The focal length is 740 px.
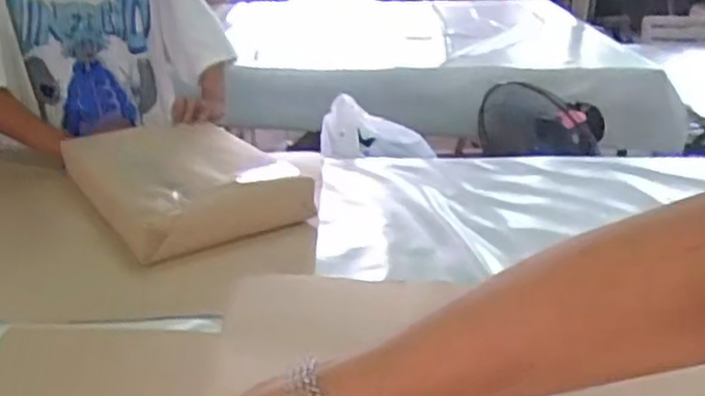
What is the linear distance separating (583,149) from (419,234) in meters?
0.907

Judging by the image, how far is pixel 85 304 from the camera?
2.929 ft

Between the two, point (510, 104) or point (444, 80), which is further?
point (444, 80)

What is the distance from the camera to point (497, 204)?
108.9 centimetres

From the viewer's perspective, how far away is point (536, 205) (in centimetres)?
110.0

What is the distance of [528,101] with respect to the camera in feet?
5.436

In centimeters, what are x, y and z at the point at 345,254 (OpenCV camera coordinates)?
(-0.9, 7.4, 96.9)

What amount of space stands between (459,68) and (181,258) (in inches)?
44.75

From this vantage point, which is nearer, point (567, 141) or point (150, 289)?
point (150, 289)

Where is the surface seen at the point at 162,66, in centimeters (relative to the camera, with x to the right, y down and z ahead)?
(-33.4, -23.0, 129.6)

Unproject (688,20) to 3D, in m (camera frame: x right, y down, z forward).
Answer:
(1.076, -0.569, 2.363)

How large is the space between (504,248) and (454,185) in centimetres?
18.5

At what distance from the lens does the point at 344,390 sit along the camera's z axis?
0.291 m

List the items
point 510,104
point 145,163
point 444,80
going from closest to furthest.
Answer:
1. point 145,163
2. point 510,104
3. point 444,80

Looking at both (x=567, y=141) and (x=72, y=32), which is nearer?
(x=72, y=32)

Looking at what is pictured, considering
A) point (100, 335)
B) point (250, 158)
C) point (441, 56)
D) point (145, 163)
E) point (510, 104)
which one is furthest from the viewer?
point (441, 56)

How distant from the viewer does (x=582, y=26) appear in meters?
2.232

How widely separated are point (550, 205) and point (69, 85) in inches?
31.03

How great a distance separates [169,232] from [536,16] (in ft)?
5.999

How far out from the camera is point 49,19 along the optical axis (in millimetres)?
1163

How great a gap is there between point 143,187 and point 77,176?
0.118 m

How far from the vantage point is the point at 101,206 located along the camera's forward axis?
0.962m

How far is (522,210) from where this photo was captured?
3.534 ft
